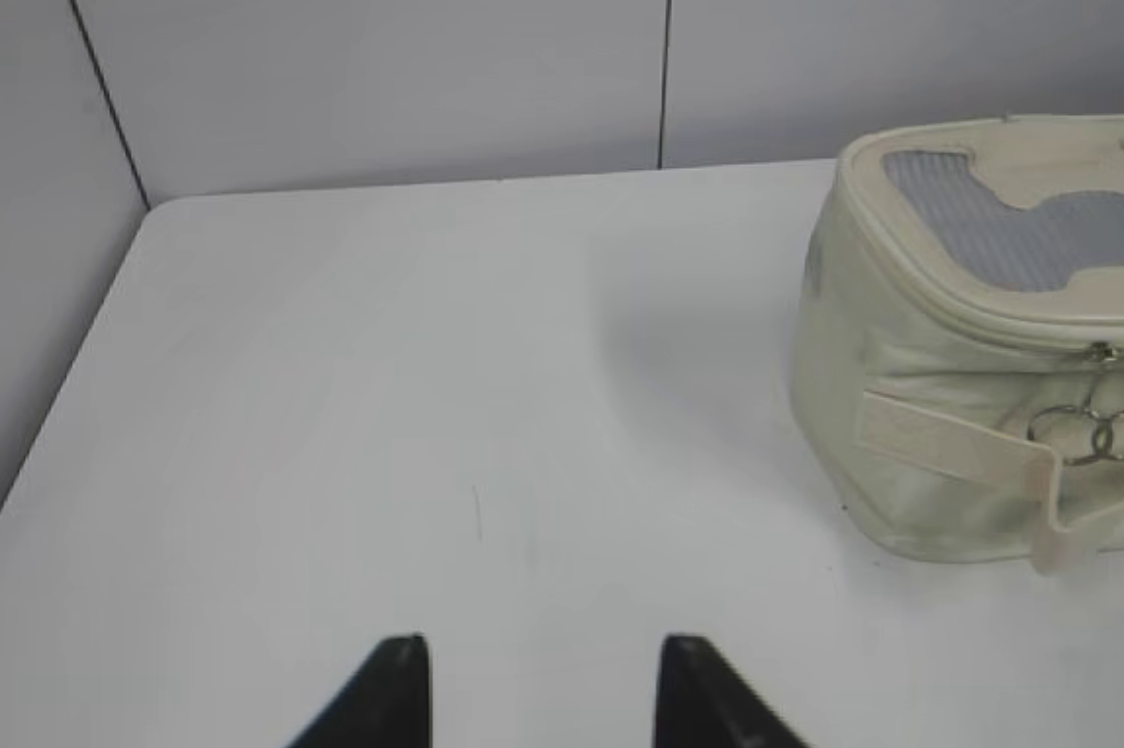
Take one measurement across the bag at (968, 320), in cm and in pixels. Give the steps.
Physical size ≈ 20.0 cm
Opposite edges: (968, 124), (968, 560)
Size in pixels = 560 − 124 = 436 px
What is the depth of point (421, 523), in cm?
48.4
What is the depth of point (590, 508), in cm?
48.5
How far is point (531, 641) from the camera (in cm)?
42.9
